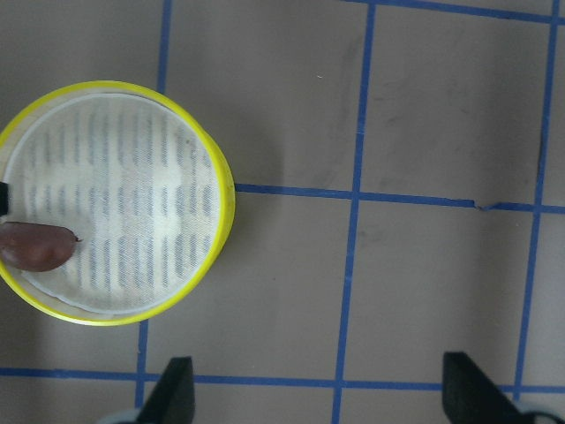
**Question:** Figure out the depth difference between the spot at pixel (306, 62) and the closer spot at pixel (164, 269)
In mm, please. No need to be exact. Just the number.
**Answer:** 82

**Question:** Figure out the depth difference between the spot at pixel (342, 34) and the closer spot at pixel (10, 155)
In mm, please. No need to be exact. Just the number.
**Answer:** 106

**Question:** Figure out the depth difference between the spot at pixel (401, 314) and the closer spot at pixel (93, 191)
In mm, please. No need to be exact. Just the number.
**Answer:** 113

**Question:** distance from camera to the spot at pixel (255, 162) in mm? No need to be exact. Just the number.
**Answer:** 487

